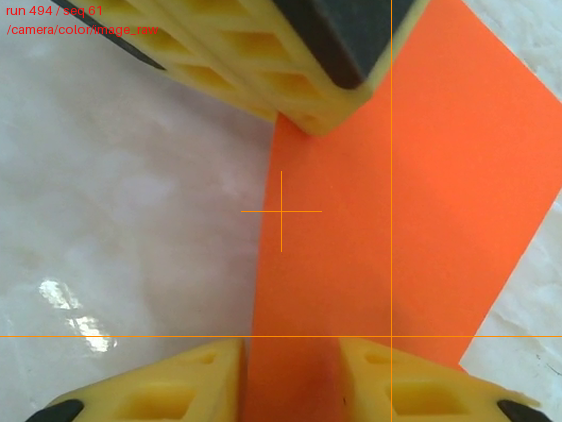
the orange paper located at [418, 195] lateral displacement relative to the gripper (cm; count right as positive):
+4.3
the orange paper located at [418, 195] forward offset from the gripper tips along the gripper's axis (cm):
5.8
